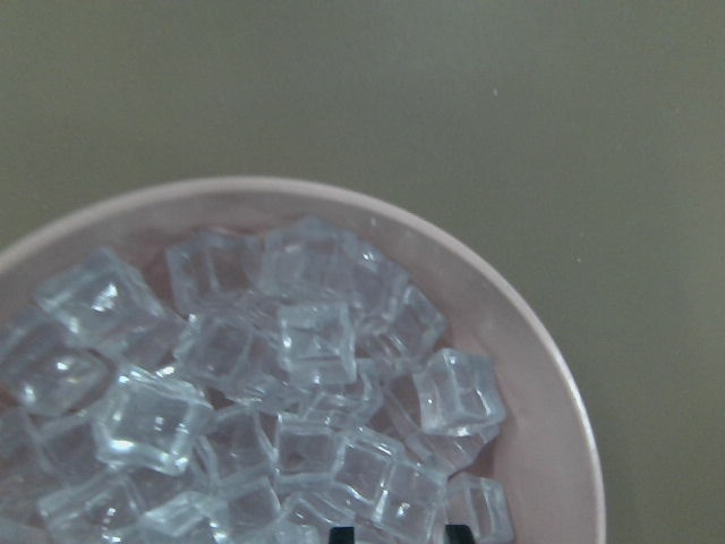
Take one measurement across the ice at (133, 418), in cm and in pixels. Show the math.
Real size ≈ 2.9 cm
Opposite edges: (100, 409), (194, 436)
Size in pixels = √((194 - 100)² + (436 - 409)²) = 98 px
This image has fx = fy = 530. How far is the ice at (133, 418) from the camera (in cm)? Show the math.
Depth = focal length × real size / size in pixels = 530 × 2.9 / 98 = 15.7 cm
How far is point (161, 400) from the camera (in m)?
0.16
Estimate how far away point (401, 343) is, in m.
0.18
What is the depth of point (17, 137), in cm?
21.0
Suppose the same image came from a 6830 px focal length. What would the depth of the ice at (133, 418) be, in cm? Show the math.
Depth = focal length × real size / size in pixels = 6830 × 2.9 / 98 = 202.1 cm
